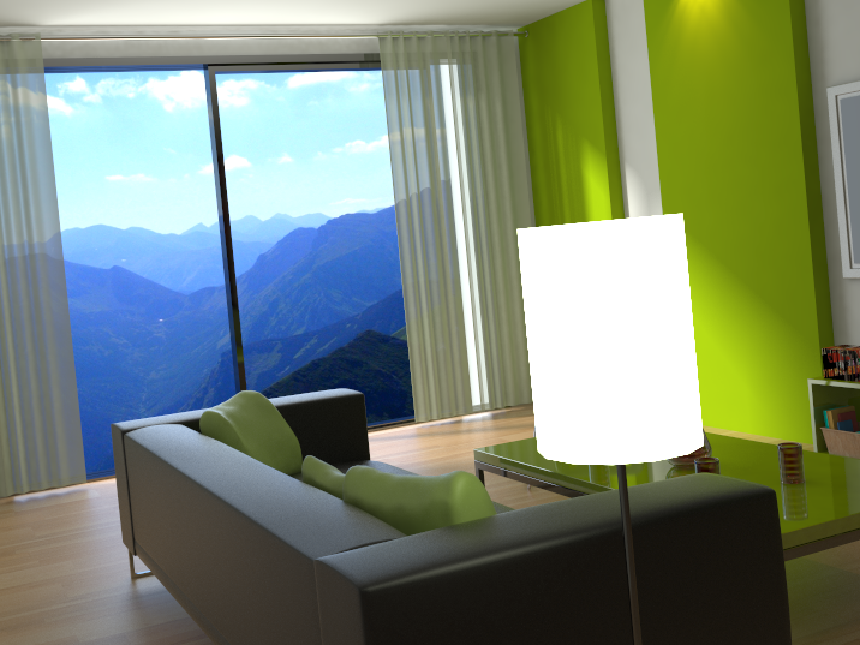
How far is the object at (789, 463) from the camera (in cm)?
342.6
